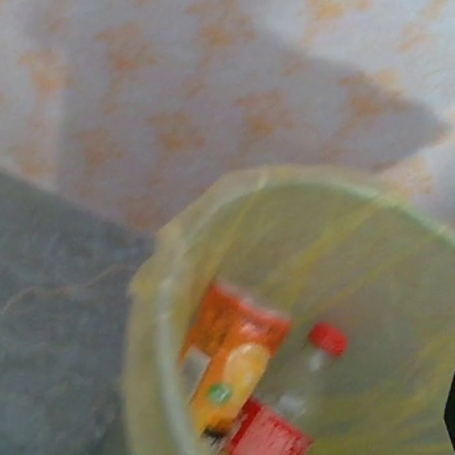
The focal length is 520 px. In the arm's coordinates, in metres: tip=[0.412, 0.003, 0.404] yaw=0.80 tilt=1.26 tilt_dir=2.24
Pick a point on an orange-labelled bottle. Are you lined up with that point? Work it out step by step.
Orange-labelled bottle: at (221, 376)
Spot straight below the gripper: below the image
Gap right in the image ≈ 0.104 m
Gap up in the image ≈ 0.119 m
Image right, in the arm's axes = (cos(yaw), sin(yaw)) = (cos(0.80), sin(0.80)) = (0.697, 0.717)
Image up, in the arm's axes = (-sin(yaw), cos(yaw)) = (-0.717, 0.697)
Move = gap right × image right + gap up × image up = 0.104 × (0.697, 0.717) + 0.119 × (-0.717, 0.697) = (-0.013, 0.158) m
Goal = tip + move = (0.412, 0.003) + (-0.013, 0.158) = (0.399, 0.161) m
Distance to move = √((-0.013)² + 0.158²) = 0.159 m
Lined up (within 0.02 m)? 0.159 ≥ 0.02, so no
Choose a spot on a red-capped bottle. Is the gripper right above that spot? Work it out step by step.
Red-capped bottle: at (326, 341)
Spot straight below the gripper: below the image
Gap right in the image ≈ 0.203 m
Gap up in the image ≈ 0.170 m
Image right, in the arm's axes = (cos(yaw), sin(yaw)) = (cos(0.80), sin(0.80)) = (0.697, 0.717)
Image up, in the arm's axes = (-sin(yaw), cos(yaw)) = (-0.717, 0.697)
Move = gap right × image right + gap up × image up = 0.203 × (0.697, 0.717) + 0.170 × (-0.717, 0.697) = (0.020, 0.264) m
Goal = tip + move = (0.412, 0.003) + (0.020, 0.264) = (0.432, 0.267) m
Distance to move = √(0.020² + 0.264²) = 0.265 m
Lined up (within 0.02 m)? 0.265 ≥ 0.02, so no
